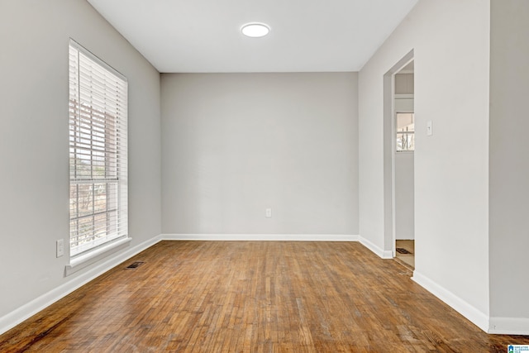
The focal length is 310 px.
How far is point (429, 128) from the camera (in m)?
2.57
